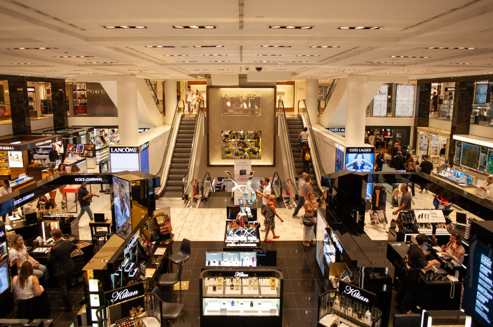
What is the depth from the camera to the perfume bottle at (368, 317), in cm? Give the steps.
Edge pixels: (369, 310), (370, 326)
Real span across the line of sight ≈ 23.2 cm
Span in pixels = √((370 - 369)² + (326 - 310)²) = 16 px
Focal length ≈ 350 px
Depth = focal length · real span / span in pixels = 350 · 23.2 / 16 = 507.5 cm
